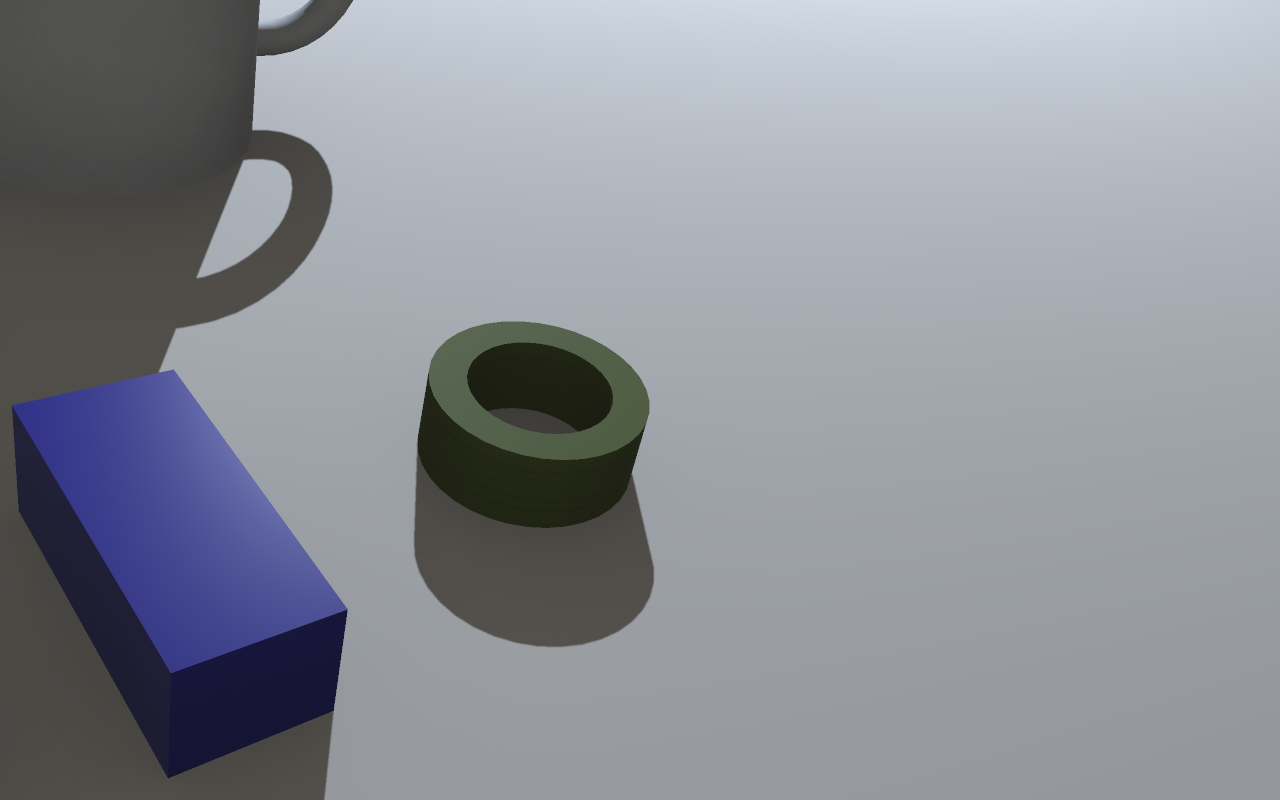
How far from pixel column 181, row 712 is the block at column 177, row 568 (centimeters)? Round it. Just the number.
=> 2
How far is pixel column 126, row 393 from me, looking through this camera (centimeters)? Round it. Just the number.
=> 25
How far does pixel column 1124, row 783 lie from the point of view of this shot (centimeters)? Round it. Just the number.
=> 26
